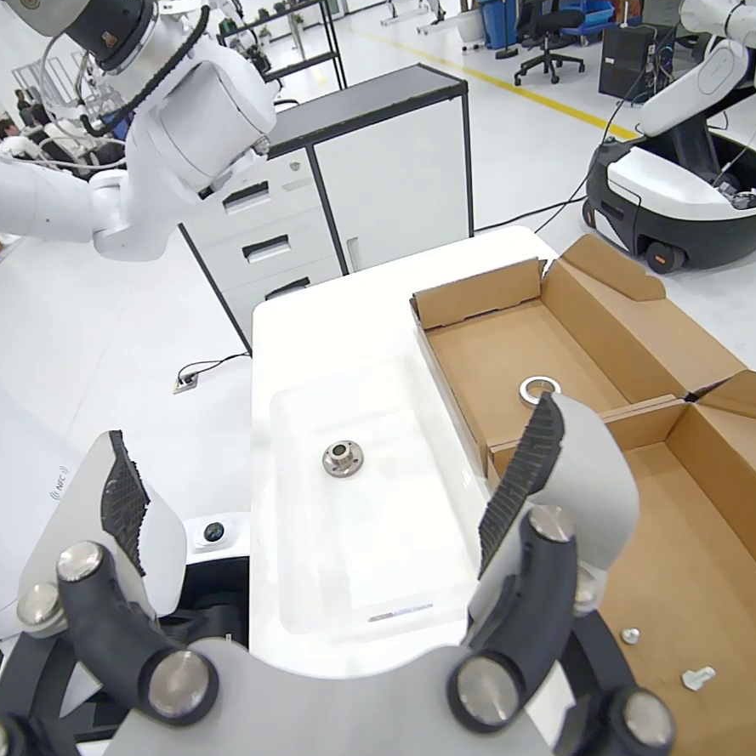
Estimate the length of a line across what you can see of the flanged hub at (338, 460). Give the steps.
Actual size ≈ 5.6 cm
Edge pixels: (324, 468), (362, 449)
Apparent size = √((362 - 324)² + (468 - 449)²) = 42 px
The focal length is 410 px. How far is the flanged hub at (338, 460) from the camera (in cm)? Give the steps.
Distance from the camera = focal length · actual size / apparent size = 410 · 5.6 / 42 = 54.7 cm
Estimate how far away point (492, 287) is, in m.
0.654
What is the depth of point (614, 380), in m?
0.521
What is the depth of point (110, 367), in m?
2.226
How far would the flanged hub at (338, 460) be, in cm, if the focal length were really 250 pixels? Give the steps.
Distance from the camera = focal length · actual size / apparent size = 250 · 5.6 / 42 = 33.3 cm
